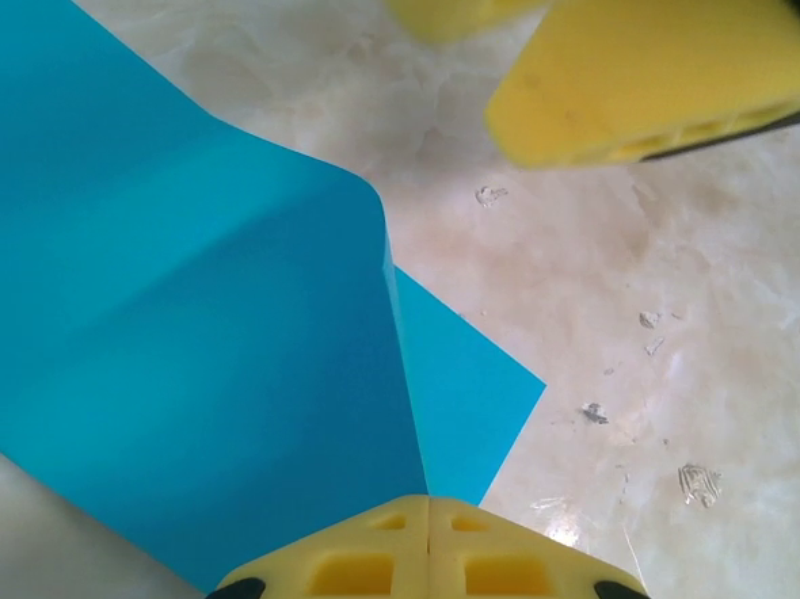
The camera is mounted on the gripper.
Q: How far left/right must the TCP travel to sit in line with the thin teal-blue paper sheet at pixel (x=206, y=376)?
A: 5 cm to the left, approximately.
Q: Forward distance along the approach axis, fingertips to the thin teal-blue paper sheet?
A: 4 cm from the fingertips.
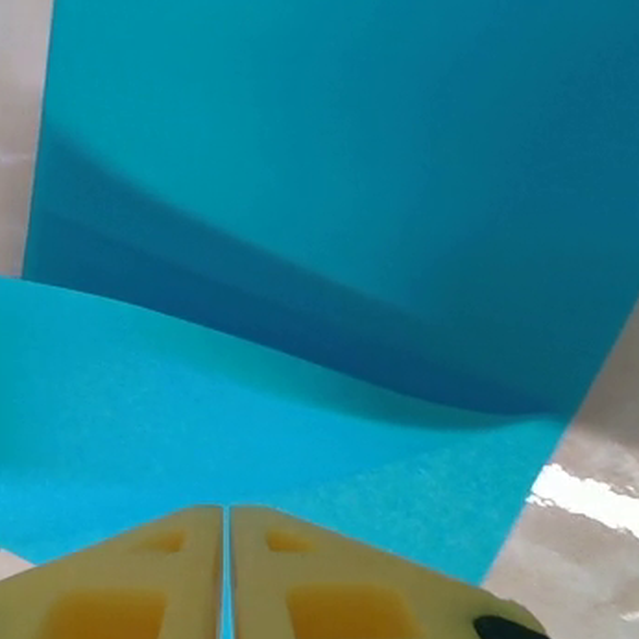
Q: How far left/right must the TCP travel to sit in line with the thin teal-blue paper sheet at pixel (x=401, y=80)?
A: 2 cm to the right, approximately.
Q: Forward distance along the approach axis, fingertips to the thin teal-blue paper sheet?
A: 3 cm from the fingertips.
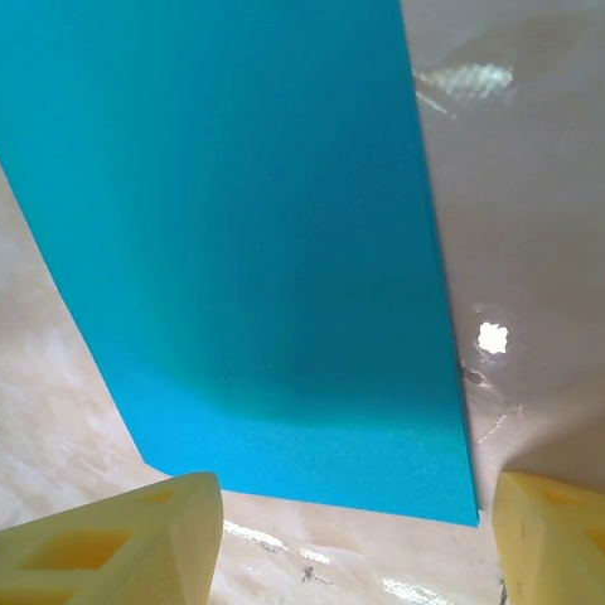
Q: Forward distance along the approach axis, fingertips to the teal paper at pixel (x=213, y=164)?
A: 2 cm from the fingertips.
